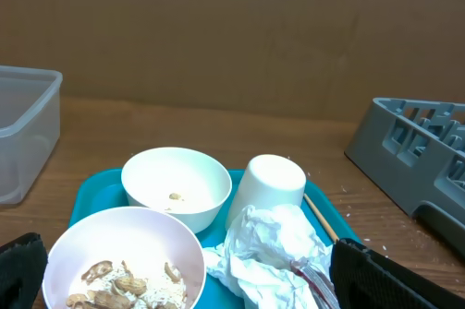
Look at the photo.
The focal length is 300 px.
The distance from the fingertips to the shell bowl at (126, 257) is 7.7 inches.
